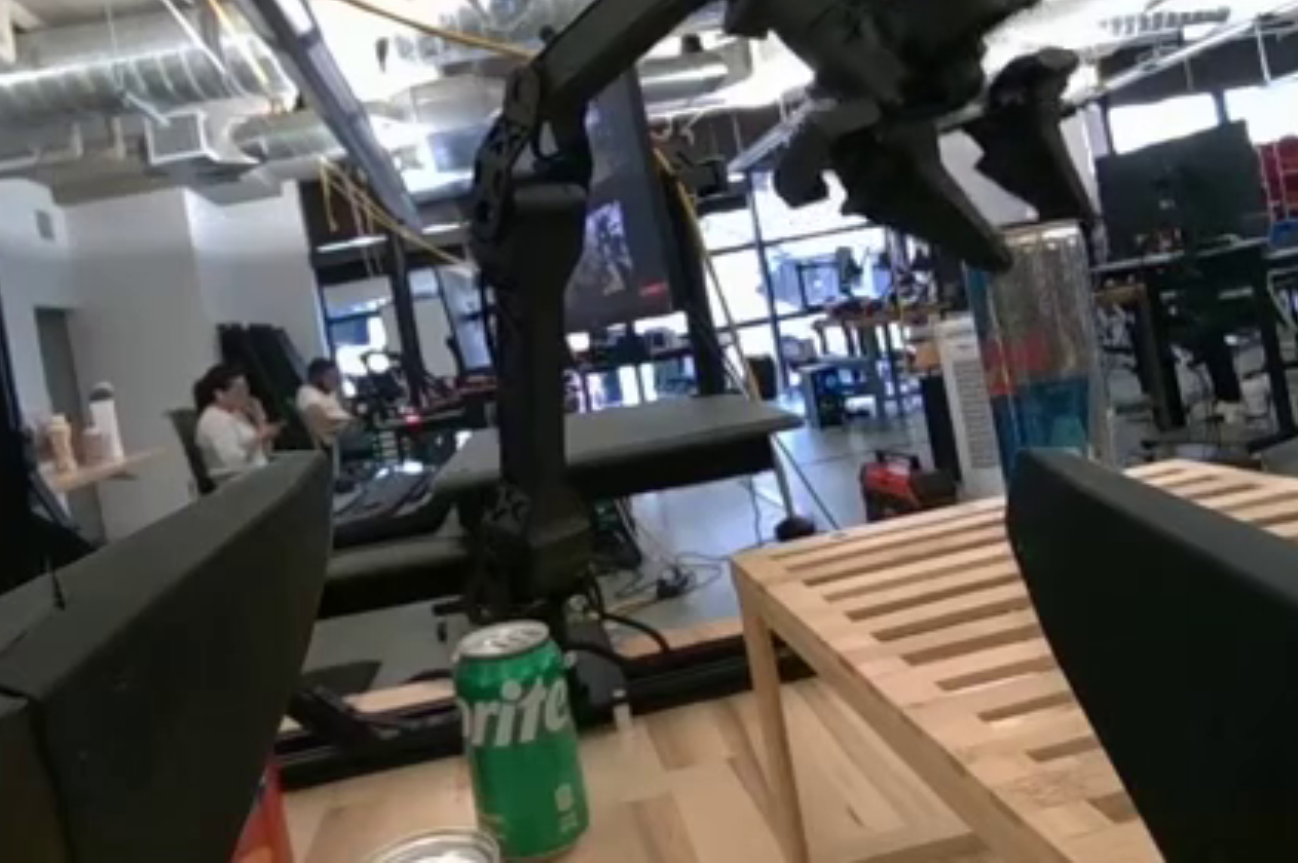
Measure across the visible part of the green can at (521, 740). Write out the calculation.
Actual size ≈ 6.3 cm
Endpoints: (465, 750), (575, 731)
Size in the image = √((575 − 465)² + (750 − 731)²) = 112 px
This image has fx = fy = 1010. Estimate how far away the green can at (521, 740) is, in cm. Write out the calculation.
Distance from the camera = focal length × actual size ÷ size in the image = 1010 × 6.3 ÷ 112 = 56.8 cm
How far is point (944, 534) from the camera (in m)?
0.477
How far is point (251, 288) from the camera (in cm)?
539.8
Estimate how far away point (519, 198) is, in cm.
68.9
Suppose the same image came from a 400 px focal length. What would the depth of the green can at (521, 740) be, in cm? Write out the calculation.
Distance from the camera = focal length × actual size ÷ size in the image = 400 × 6.3 ÷ 112 = 22.5 cm
